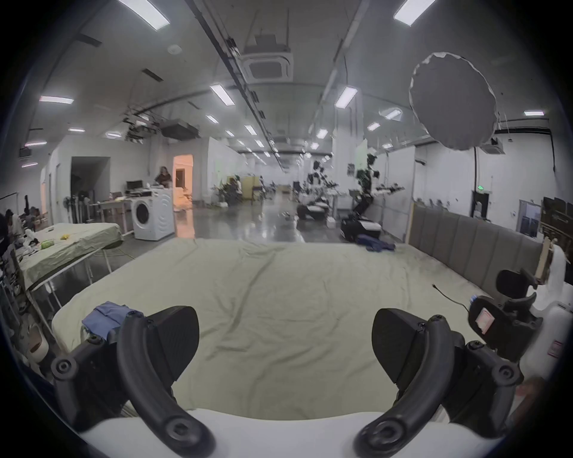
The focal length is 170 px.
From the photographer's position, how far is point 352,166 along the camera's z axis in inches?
225.98

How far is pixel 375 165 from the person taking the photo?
3651mm

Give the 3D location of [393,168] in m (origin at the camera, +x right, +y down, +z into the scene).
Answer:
(2.195, -1.266, 2.897)

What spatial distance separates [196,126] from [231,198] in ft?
12.545

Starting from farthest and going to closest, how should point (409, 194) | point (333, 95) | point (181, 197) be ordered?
point (181, 197) → point (333, 95) → point (409, 194)

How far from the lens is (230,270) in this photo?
76.0cm

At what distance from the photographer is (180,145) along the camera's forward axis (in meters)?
6.133

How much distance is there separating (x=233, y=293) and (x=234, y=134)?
8.508m

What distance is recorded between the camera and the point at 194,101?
5.342 meters

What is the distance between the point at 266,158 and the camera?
752.5cm

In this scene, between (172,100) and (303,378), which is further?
(172,100)

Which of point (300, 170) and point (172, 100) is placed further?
point (300, 170)

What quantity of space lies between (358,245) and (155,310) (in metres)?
1.265

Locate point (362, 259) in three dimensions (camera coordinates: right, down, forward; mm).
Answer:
(457, 179, 944)

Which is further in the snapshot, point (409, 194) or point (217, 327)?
point (409, 194)

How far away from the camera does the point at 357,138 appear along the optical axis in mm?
5586

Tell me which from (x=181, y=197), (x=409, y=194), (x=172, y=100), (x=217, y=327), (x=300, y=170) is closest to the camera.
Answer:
(x=217, y=327)

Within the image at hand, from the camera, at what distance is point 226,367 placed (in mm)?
288

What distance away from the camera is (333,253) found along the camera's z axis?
3.381 feet

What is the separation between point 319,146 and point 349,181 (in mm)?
2897

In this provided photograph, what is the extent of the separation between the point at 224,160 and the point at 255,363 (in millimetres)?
8160

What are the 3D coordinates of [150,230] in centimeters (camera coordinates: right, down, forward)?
(-222.8, 0.9, 220.1)

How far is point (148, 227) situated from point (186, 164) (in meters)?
5.636
